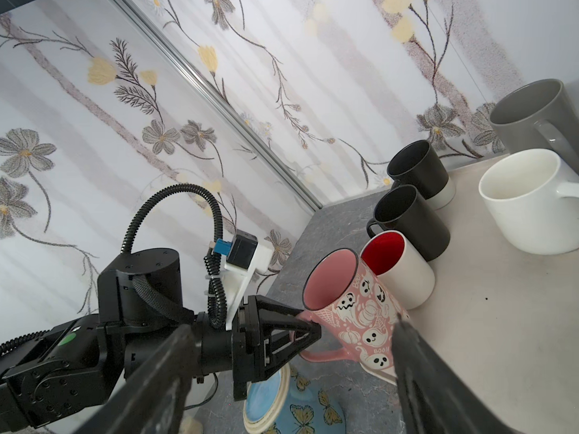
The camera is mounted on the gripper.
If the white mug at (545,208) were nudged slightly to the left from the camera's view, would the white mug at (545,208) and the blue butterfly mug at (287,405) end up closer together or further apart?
closer together
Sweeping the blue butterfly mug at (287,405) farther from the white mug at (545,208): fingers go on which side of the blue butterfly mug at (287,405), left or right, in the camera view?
right
